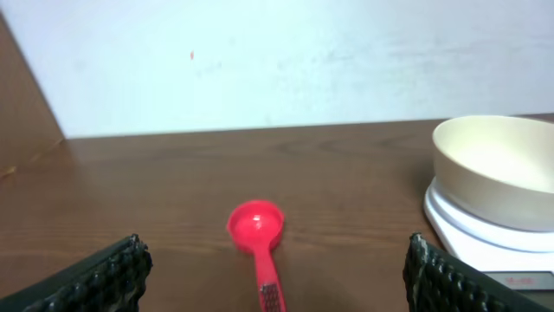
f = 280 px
Left or right: which way must the jaws travel to line up with the white scale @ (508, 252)?
right

What's the along-axis gap between the gripper tips and the white scale in millimeters?
135 millimeters

How far must the arm move sideways so the gripper is aligned with the red scoop in millimeters?
left by 27 millimeters

How far does the hand need to go straight ahead to be even with the red scoop in millimeters?
207 millimeters

